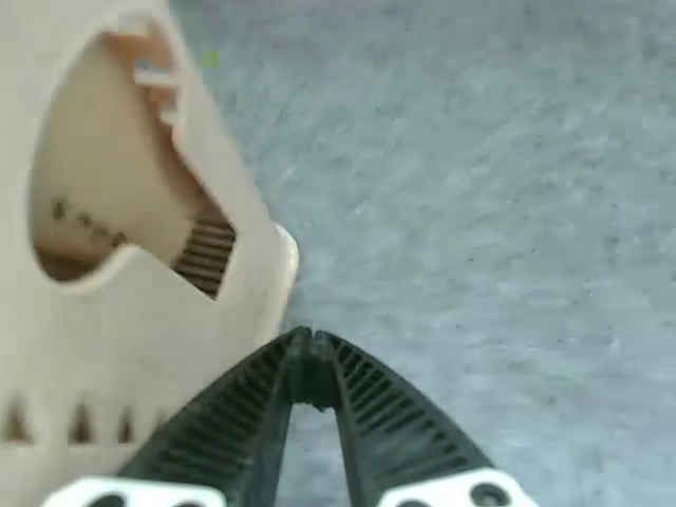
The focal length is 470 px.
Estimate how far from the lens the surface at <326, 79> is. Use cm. From where the picture was taken, the surface at <326, 79> is about 23 centimetres away.
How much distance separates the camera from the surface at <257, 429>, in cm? The surface at <257, 429> has a depth from the camera of 9 centimetres.
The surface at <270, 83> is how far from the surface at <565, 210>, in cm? The distance separating the surface at <565, 210> and the surface at <270, 83> is roughly 15 centimetres.
